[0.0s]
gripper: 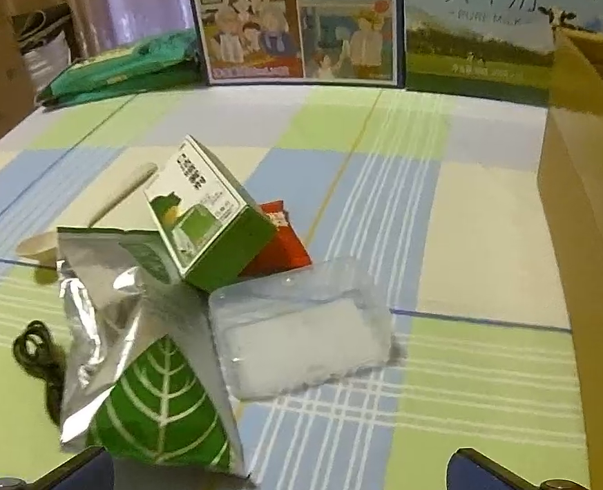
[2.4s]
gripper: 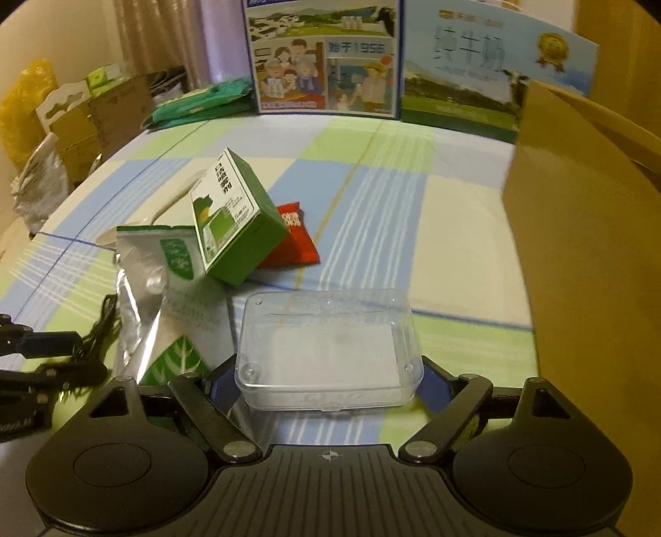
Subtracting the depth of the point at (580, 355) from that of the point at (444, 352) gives 0.06 m.
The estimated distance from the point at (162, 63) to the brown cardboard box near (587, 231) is 1.93 m.
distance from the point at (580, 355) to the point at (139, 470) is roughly 0.18 m
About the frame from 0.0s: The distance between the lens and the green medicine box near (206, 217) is 0.30 m.
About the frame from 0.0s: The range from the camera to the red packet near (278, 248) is 0.32 m.
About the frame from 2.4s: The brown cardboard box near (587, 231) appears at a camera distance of 0.12 m.
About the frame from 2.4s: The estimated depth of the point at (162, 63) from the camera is 1.19 m.
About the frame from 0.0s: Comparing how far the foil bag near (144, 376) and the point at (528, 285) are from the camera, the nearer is the foil bag near (144, 376).
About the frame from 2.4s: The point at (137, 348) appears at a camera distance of 0.13 m.
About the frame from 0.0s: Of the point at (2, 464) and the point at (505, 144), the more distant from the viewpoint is the point at (505, 144).
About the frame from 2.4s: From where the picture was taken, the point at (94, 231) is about 0.28 m away.
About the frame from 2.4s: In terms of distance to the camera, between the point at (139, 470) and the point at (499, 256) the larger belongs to the point at (499, 256).
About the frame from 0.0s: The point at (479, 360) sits 0.26 m from the camera.
